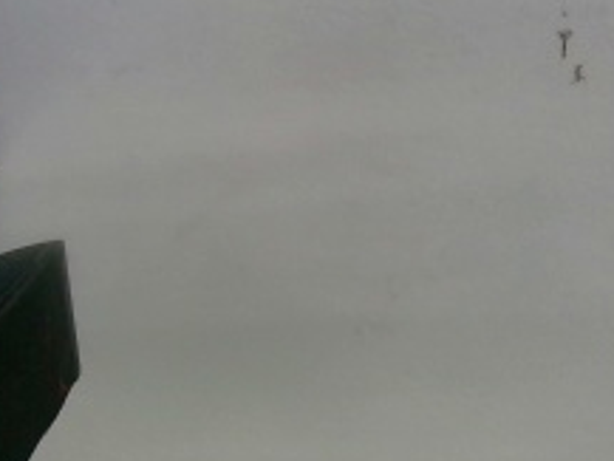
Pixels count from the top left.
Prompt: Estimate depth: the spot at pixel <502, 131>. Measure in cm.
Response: From the lens, the spot at pixel <502, 131> is about 18.2 centimeters away.

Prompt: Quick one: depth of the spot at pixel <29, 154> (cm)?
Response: The spot at pixel <29, 154> has a depth from the camera of 19.6 centimeters.

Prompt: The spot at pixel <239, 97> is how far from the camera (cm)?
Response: The spot at pixel <239, 97> has a depth from the camera of 18.6 centimeters.

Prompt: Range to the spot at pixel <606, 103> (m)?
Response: The spot at pixel <606, 103> appears at a camera distance of 0.178 meters.

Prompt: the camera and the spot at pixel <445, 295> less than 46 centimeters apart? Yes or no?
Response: Yes

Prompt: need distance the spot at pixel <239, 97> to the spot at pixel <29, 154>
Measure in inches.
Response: The distance of the spot at pixel <239, 97> from the spot at pixel <29, 154> is about 2.8 inches.

